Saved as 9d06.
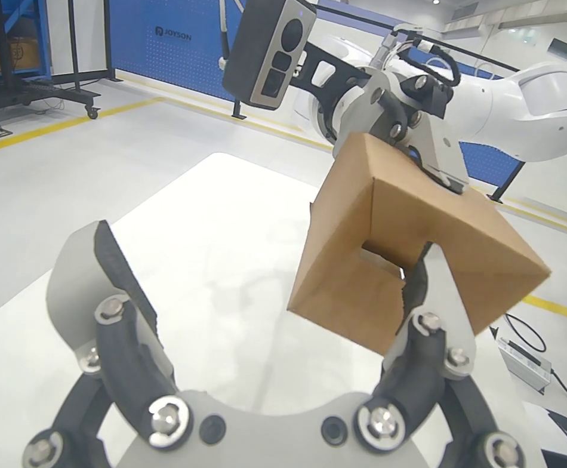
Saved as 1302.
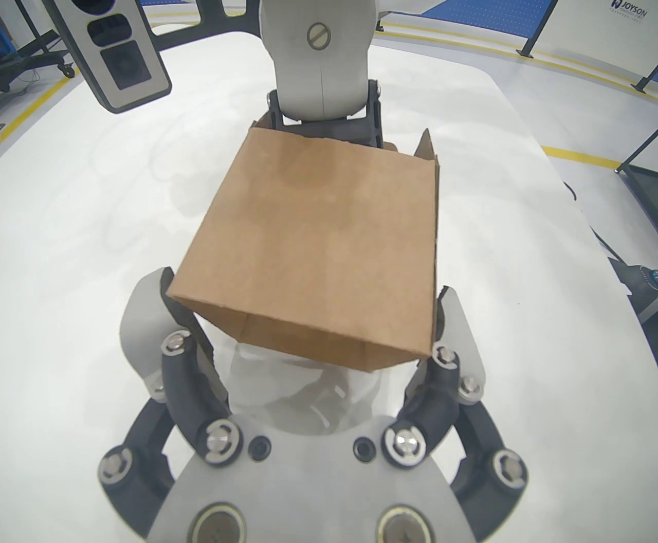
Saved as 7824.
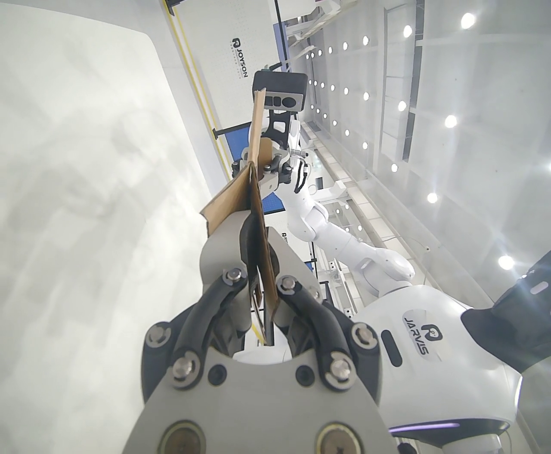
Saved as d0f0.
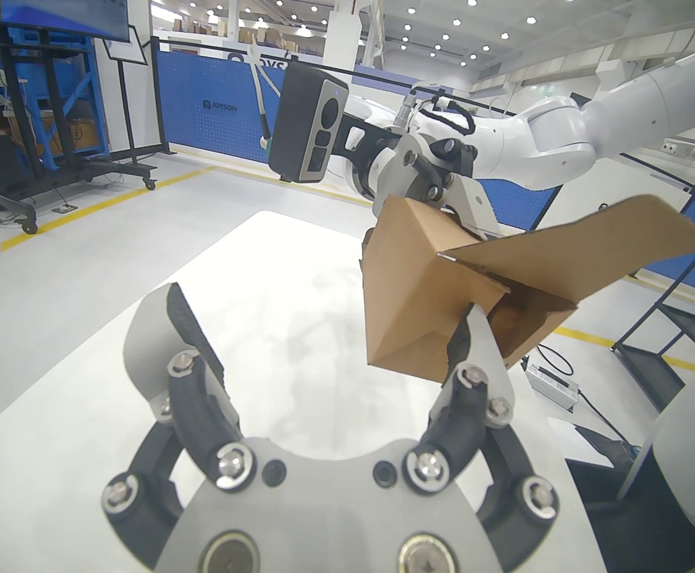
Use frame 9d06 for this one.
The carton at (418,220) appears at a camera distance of 109 mm.
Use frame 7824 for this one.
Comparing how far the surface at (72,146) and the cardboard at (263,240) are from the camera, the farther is the surface at (72,146).
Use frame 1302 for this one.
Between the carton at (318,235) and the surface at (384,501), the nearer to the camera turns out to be the surface at (384,501).
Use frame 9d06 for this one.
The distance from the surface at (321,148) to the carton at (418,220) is 3032 mm.
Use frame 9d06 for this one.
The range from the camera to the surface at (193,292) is 343 mm.
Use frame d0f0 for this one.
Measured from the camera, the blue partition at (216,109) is 2778 mm away.
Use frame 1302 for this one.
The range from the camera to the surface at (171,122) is 247 mm.
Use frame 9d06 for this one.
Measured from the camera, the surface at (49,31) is 2235 mm away.
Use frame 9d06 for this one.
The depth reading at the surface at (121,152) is 1846 mm.
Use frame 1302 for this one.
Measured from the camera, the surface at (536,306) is 176 mm away.
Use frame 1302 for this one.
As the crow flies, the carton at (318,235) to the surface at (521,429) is 163 mm.
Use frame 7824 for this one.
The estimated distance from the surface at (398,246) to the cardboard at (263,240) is 5768 mm.
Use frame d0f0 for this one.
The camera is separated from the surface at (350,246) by 633 mm.
